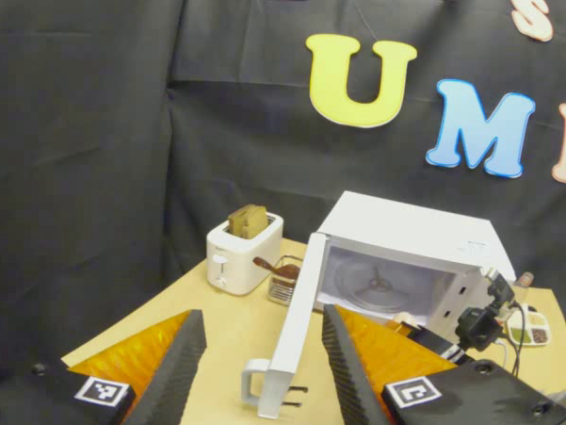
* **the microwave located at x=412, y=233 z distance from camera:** 0.62 metres
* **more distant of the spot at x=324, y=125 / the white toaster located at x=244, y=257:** the spot at x=324, y=125
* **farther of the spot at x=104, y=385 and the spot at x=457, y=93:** the spot at x=457, y=93
